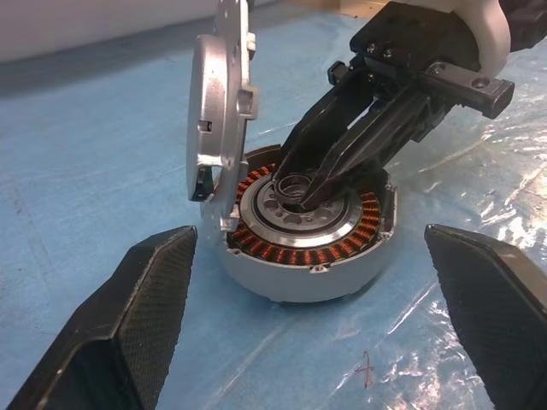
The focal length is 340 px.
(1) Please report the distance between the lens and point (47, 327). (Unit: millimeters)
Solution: about 156 millimetres
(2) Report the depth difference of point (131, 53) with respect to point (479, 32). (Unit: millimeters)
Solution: about 328 millimetres
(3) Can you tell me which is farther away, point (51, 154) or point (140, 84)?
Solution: point (140, 84)
